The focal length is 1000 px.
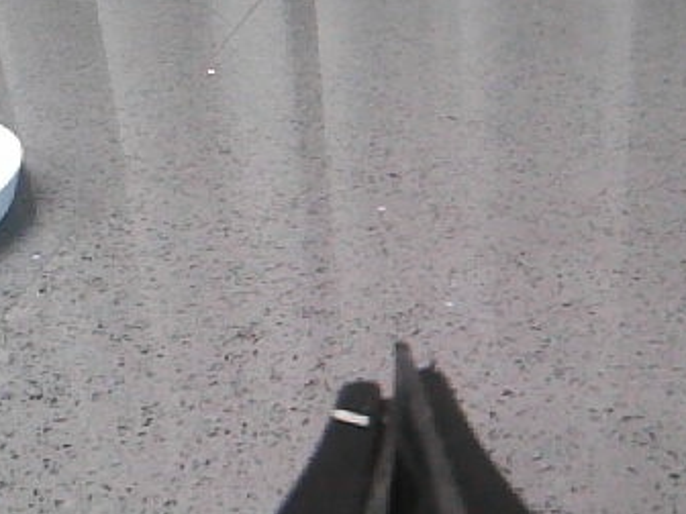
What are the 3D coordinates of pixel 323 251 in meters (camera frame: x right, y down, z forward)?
(-0.007, -0.002, 0.377)

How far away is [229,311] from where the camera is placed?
0.342m

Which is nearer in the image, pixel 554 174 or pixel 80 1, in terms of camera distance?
pixel 554 174

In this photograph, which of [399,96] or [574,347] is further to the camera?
[399,96]

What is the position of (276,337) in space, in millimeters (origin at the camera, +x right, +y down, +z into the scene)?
(-21, 26, 326)

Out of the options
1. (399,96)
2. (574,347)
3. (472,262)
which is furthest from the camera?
(399,96)

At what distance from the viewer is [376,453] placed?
0.095 metres

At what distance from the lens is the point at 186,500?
0.262 m

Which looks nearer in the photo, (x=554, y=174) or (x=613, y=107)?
(x=554, y=174)

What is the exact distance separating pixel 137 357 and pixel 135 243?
0.082m

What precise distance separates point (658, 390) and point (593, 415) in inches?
0.90

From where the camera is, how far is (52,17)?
0.733 metres

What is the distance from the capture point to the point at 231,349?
322 millimetres

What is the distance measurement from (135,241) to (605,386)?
19.2cm

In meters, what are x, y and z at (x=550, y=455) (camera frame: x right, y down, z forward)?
(0.054, 0.052, 0.266)

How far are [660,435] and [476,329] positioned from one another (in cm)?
7.1

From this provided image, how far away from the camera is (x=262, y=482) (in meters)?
0.265

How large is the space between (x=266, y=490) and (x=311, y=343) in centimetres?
6.7

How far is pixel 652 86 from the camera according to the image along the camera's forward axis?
51.5cm

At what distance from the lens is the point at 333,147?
1.534 feet

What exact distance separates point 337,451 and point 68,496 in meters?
0.189

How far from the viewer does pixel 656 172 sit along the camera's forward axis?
0.418 m

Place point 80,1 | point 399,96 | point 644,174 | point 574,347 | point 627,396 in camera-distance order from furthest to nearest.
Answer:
point 80,1 > point 399,96 > point 644,174 > point 574,347 > point 627,396
